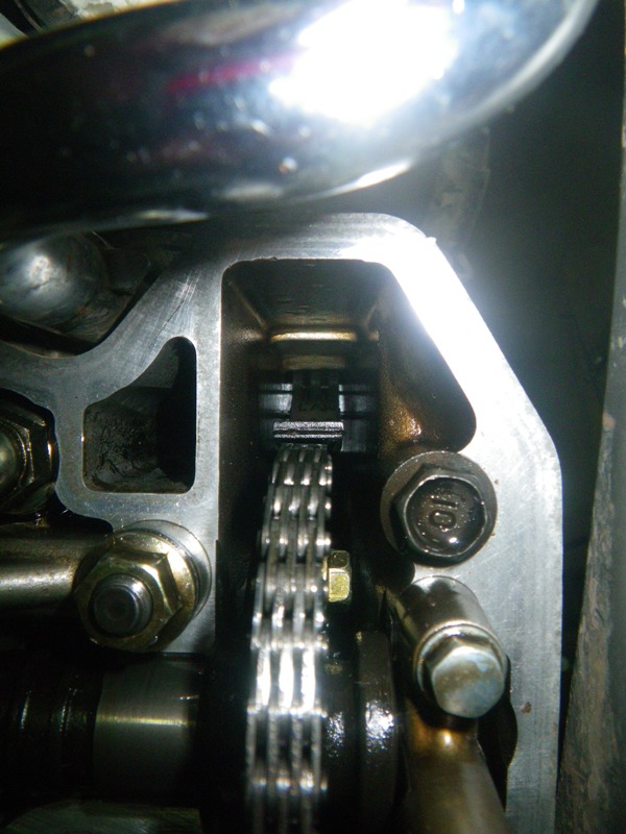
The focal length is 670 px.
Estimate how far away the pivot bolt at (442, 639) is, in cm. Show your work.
Opposite edges: (417, 580), (484, 715)
Actual span ≈ 2.1 cm
Span in pixels = sqrt((484 - 417)^2 + (715 - 580)^2) = 151 px
Depth = focal length * actual span / span in pixels = 670 * 2.1 / 151 = 9.3 cm
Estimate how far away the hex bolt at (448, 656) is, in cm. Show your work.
Opposite edges: (419, 580), (481, 717)
Actual span ≈ 2.1 cm
Span in pixels = sqrt((481 - 419)^2 + (717 - 580)^2) = 150 px
Depth = focal length * actual span / span in pixels = 670 * 2.1 / 150 = 9.4 cm
